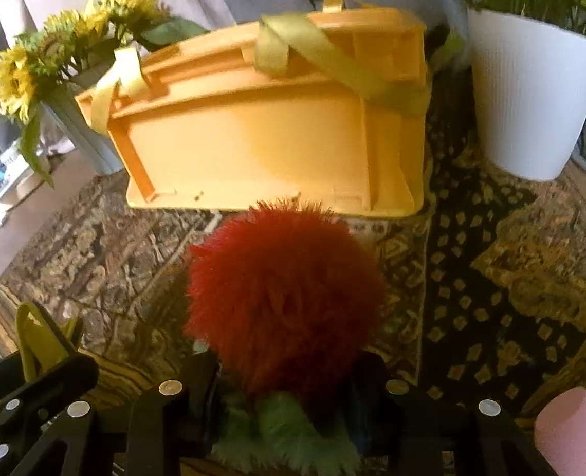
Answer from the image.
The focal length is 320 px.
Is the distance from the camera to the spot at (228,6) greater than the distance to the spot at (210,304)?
Yes.
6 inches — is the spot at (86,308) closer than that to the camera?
No.
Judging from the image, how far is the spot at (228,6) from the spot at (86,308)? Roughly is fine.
approx 20 inches
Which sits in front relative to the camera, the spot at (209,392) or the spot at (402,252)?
The spot at (209,392), I think.
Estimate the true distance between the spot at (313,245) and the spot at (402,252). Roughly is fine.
Roughly 6 inches.
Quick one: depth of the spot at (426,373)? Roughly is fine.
Estimated at 6 inches.
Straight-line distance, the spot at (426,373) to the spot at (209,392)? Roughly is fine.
It's about 5 inches.
